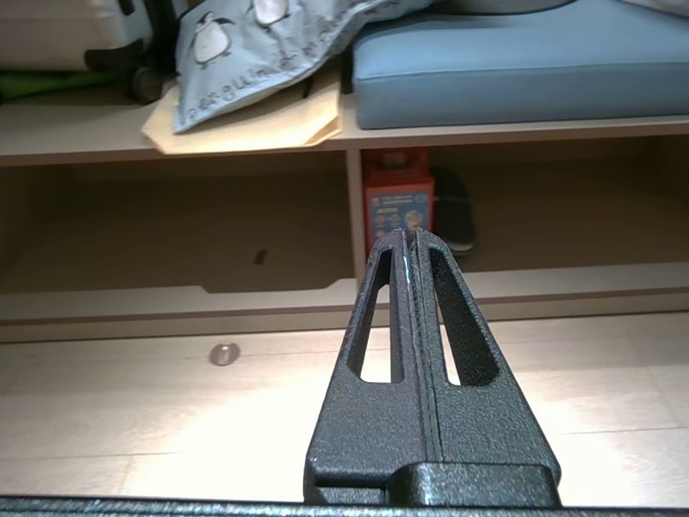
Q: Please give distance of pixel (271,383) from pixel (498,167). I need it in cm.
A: 79.4 cm
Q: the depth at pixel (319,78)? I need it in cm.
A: 80.9 cm
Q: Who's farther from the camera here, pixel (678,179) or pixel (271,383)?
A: Pixel (678,179)
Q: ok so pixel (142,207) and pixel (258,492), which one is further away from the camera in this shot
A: Pixel (142,207)
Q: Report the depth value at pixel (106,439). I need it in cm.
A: 82.6 cm
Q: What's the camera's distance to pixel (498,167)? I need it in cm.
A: 121.9 cm
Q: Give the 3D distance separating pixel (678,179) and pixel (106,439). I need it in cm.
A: 135.9 cm
